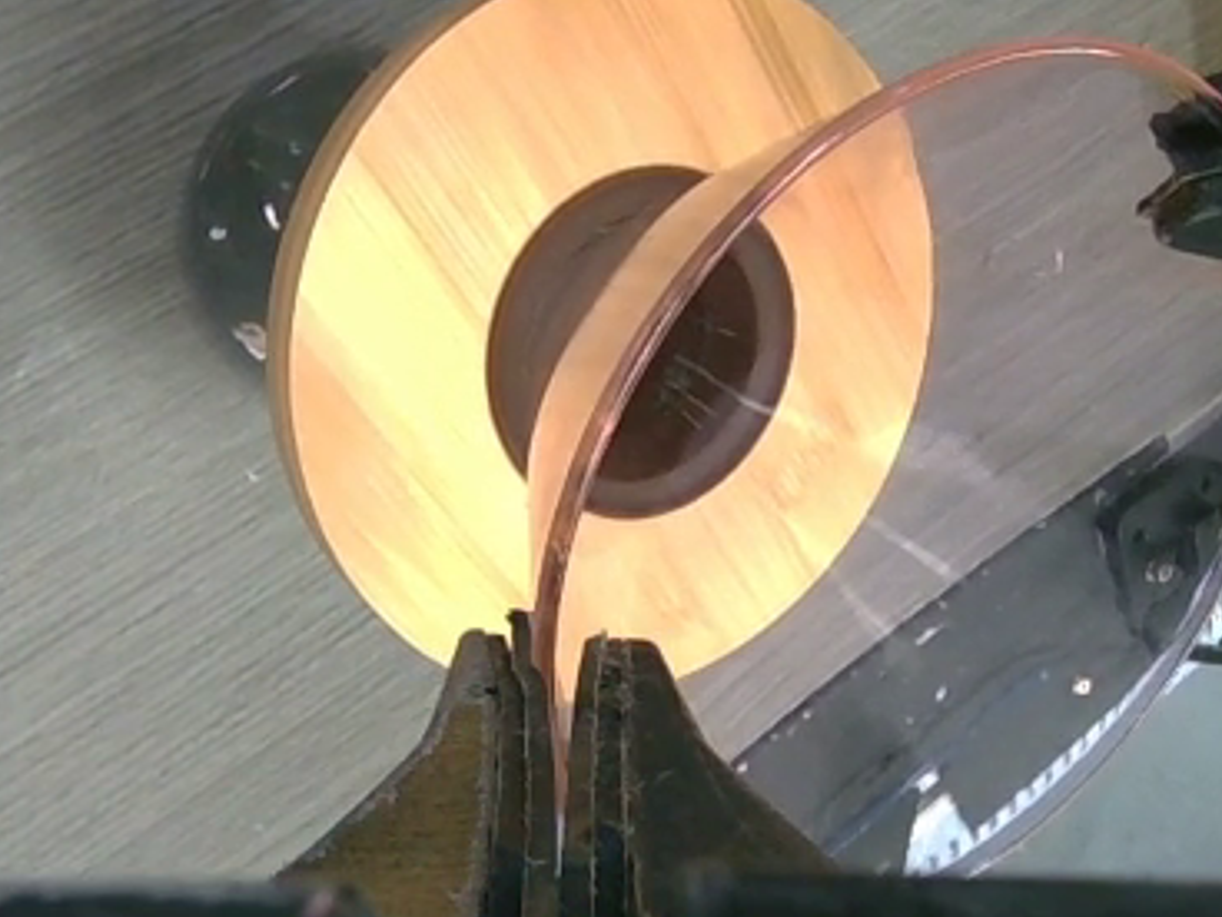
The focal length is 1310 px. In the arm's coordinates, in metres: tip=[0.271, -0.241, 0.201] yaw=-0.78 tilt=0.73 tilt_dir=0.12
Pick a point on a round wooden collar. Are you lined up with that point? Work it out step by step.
Round wooden collar: at (582, 78)
Where the gripper would land if it went straight down: (388, 517)
Offset right in the image ≈ 0.031 m
Offset up in the image ≈ 0.062 m
Image right, in the arm's axes = (cos(yaw), sin(yaw)) = (cos(-0.78), sin(-0.78)) = (0.711, -0.703)
Image up, in the arm's axes = (-sin(yaw), cos(yaw)) = (0.703, 0.711)
Move = offset right × image right + offset up × image up = 0.031 × (0.711, -0.703) + 0.062 × (0.703, 0.711) = (0.066, 0.022) m
New position = tip + move = (0.271, -0.241) + (0.066, 0.022) = (0.337, -0.219) m
Distance to move = √(0.066² + 0.022²) = 0.070 m
Lined up (within 0.02 m)? 0.070 ≥ 0.02, so no
